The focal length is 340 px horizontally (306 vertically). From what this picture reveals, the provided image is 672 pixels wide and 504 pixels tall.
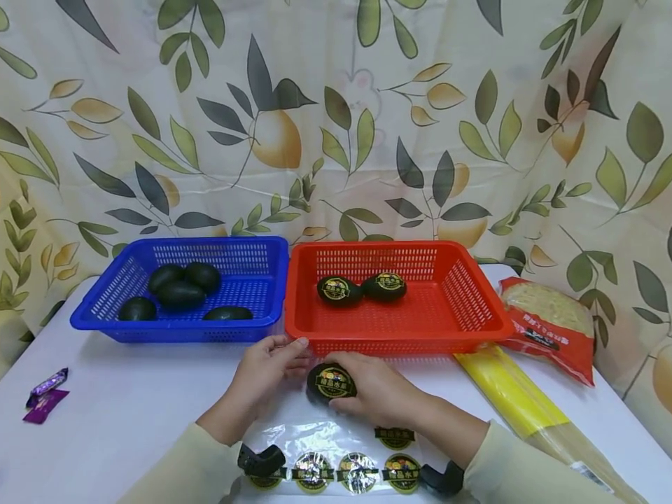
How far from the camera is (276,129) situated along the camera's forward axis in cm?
57.0

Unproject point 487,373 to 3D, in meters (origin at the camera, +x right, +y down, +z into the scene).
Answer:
(0.232, 0.207, 0.536)

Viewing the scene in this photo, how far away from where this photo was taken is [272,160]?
60.6 cm

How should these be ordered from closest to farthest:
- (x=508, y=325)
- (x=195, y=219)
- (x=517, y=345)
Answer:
(x=508, y=325) < (x=517, y=345) < (x=195, y=219)

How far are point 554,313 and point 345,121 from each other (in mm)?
518

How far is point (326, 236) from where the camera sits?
73.7 centimetres

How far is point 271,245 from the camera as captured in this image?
72.3 centimetres

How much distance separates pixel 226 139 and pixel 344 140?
206 mm

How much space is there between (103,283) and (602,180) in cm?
85.9

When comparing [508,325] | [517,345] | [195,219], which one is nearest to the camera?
[508,325]

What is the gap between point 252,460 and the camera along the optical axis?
379mm

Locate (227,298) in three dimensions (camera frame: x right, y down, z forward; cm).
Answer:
(-23.3, 11.1, 70.2)

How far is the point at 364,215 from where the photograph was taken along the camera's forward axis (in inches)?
27.59

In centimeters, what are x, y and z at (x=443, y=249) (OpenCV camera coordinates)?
(21.7, -0.5, 70.4)

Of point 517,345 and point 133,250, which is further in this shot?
point 133,250

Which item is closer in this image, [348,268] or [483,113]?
[483,113]

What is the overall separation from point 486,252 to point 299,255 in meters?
0.443

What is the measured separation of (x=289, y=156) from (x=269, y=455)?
0.506m

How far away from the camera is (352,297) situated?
2.194 feet

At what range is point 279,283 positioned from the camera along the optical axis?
601 millimetres

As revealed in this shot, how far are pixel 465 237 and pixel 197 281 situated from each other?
582 millimetres

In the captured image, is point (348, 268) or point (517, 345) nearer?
point (517, 345)

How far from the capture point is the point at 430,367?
23.36 inches
